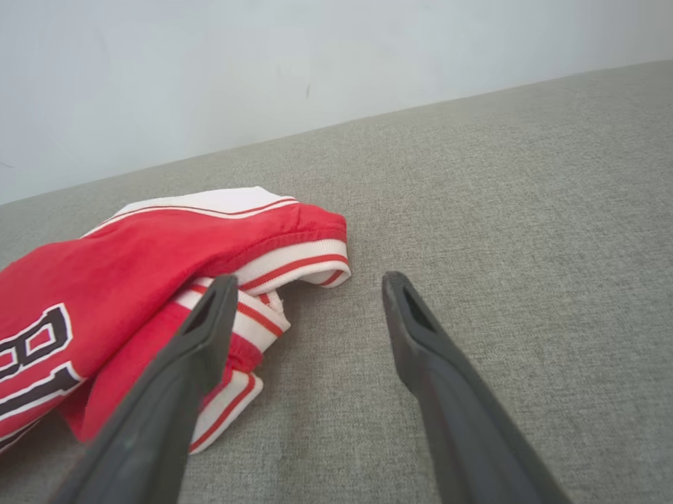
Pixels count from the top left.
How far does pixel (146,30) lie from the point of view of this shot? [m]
0.457 metres
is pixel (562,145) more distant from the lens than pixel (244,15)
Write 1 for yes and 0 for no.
0
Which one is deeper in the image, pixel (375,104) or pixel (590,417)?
pixel (375,104)
